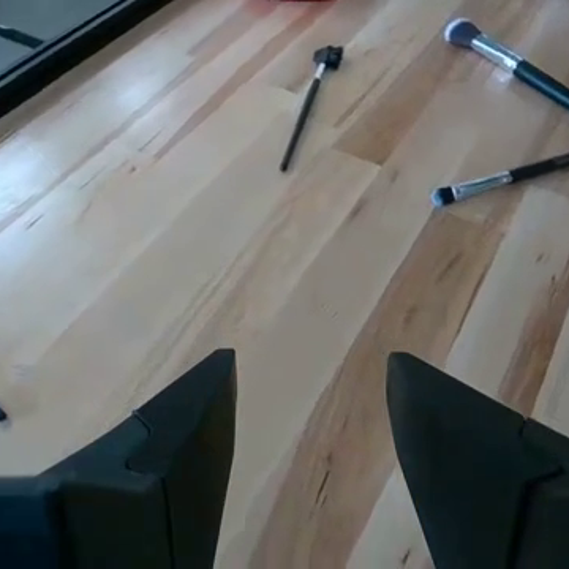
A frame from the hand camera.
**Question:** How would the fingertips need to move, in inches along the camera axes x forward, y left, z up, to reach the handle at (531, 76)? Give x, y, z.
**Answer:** (10.6, -7.2, 7.0)

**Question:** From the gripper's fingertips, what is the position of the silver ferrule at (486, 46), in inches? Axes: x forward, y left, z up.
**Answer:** (11.7, -6.3, 8.4)

